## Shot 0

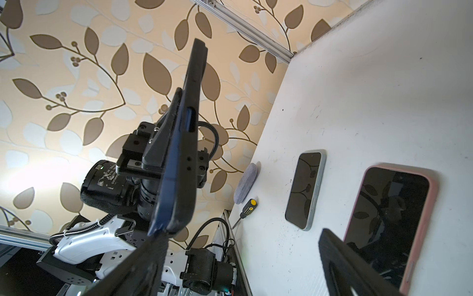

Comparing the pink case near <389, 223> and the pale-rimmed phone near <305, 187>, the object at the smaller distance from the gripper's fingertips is the pink case.
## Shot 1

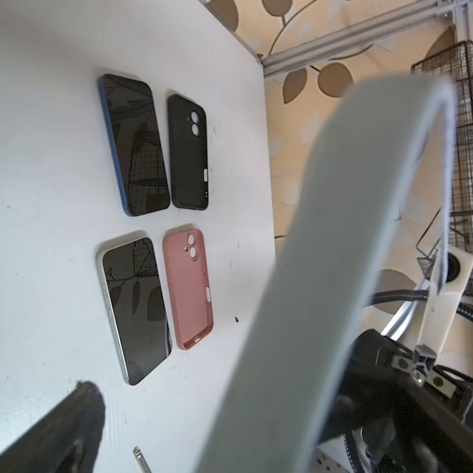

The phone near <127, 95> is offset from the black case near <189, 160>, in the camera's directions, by 0.053 metres to the left, 0.050 metres up and 0.096 metres back.
